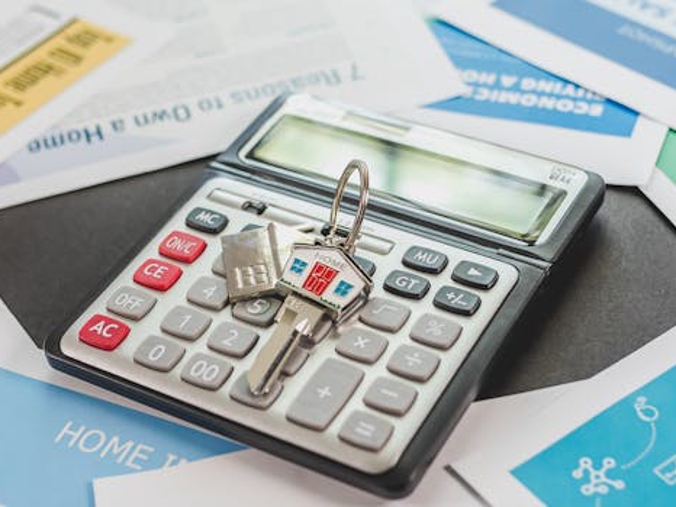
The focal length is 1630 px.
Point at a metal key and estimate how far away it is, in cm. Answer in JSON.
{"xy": [316, 288], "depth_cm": 48.4}
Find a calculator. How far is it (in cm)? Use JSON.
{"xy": [406, 325], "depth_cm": 47.9}
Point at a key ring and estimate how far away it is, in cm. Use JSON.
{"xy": [359, 209], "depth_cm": 50.0}
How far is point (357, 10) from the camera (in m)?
0.66
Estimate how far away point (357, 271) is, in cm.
48.5
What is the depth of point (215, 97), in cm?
61.8
